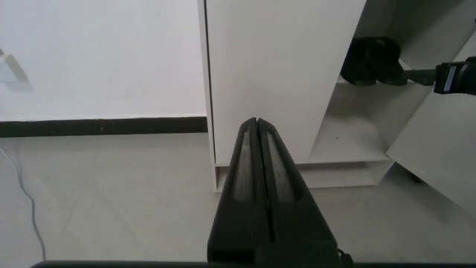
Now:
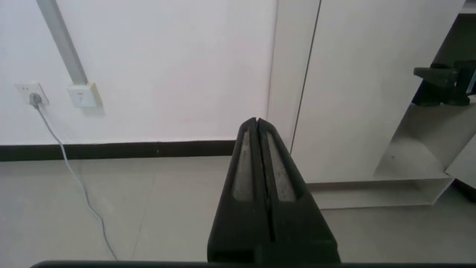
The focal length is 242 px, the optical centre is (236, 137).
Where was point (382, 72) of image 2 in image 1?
[293, 46]
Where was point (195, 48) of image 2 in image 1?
[116, 16]
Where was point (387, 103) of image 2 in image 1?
[307, 82]
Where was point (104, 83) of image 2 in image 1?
[21, 56]
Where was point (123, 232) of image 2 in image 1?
[53, 212]
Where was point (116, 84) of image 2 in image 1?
[35, 58]
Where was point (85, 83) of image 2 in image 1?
[1, 54]
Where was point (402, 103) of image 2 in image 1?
[325, 81]
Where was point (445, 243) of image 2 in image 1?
[380, 225]
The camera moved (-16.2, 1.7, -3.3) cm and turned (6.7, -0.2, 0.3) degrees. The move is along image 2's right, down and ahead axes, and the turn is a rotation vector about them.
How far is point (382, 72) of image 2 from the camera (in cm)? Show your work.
Match in image 1: (293, 46)
Lens distortion: small
Without the rotation = (293, 46) rotated by (-6.7, 0.2, -0.3) degrees = (291, 77)
Disparity in x = 291 - 382 = -91 px
Pixels from centre = 291 - 236 = 55 px
Depth = (focal length · move right - pixels from centre · move ahead) / disparity = (242 · (-16.2) - 55 · (-3.3)) / (-91) = (-3920.4 - (-181.5)) / (-91) = -3738.9 / (-91) = 41.1 cm
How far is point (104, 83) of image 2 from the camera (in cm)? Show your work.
Match in image 1: (21, 56)
Lens distortion: small
Without the rotation = (21, 56) rotated by (-6.7, 0.2, -0.3) degrees = (29, 88)
Disparity in x = 29 - 104 = -75 px
Pixels from centre = 29 - 236 = -207 px
Depth = (focal length · move right - pixels from centre · move ahead) / disparity = (242 · (-16.2) - (-207) · (-3.3)) / (-75) = (-3920.4 - 683.1) / (-75) = -4603.5 / (-75) = 61.4 cm
